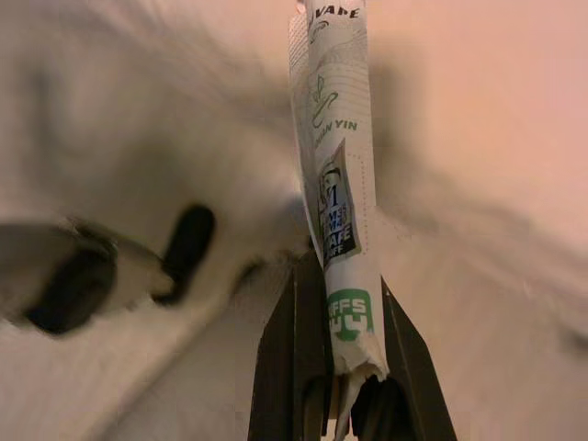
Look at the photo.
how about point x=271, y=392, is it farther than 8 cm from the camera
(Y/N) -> N
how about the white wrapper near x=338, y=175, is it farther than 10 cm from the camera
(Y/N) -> N
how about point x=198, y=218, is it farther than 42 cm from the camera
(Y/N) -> Y
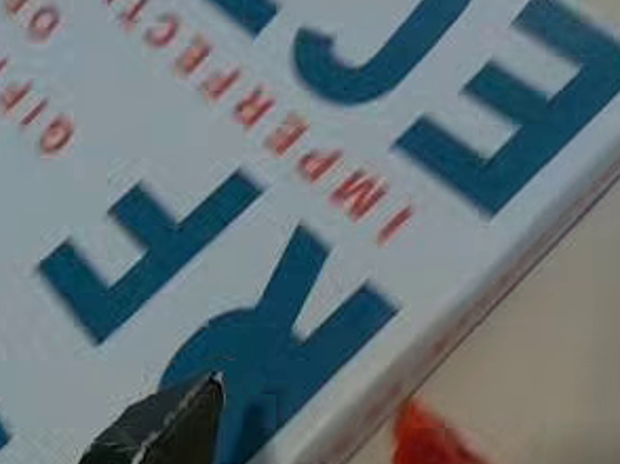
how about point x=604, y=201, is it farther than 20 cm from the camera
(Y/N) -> N
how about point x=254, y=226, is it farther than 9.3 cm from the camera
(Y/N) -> Y
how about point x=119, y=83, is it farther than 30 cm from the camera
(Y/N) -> N
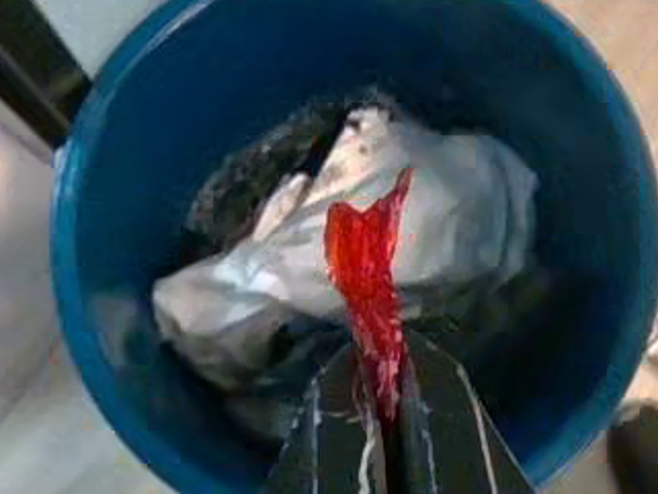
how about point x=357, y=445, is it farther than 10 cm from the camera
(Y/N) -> N
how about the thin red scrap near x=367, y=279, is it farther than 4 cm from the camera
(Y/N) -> Y
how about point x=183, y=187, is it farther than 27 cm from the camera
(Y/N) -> Y
